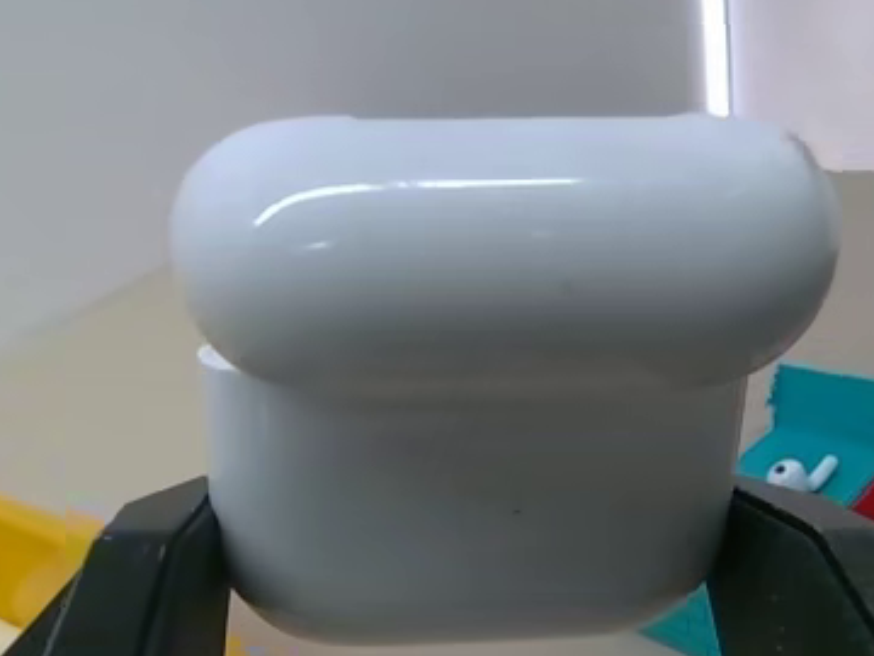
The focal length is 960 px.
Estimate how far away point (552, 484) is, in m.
0.084
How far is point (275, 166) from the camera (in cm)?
6.8
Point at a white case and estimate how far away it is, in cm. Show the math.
Location: (506, 382)
Opposite edges: (210, 381), (749, 377)
Span in pixels = sqrt((749 - 210)^2 + (381 - 377)^2) = 539 px
Physical span: about 4.5 cm
Depth = focal length * physical span / span in pixels = 960 * 4.5 / 539 = 8.0 cm
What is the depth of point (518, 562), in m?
0.088
